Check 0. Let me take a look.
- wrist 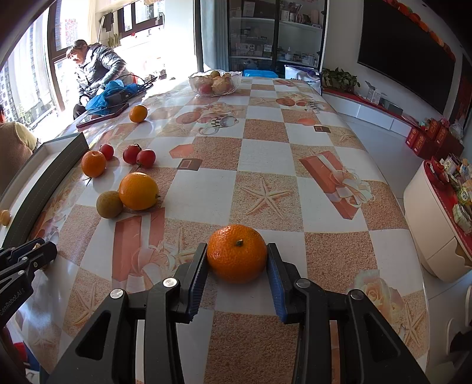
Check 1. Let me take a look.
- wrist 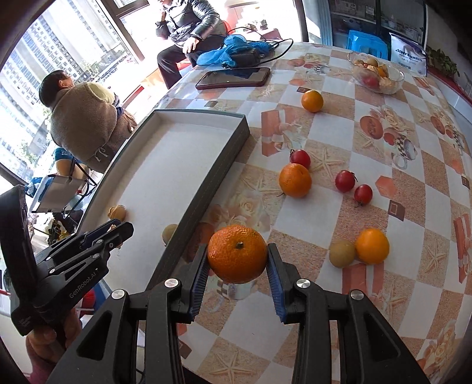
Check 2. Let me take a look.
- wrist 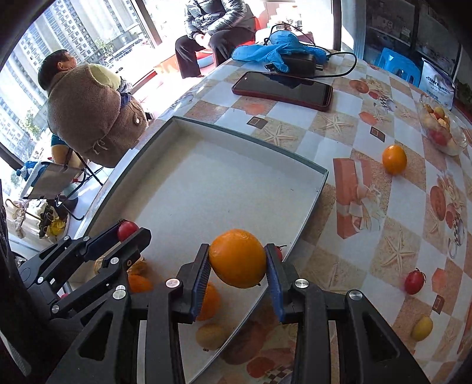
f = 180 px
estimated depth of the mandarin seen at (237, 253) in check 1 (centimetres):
9.5
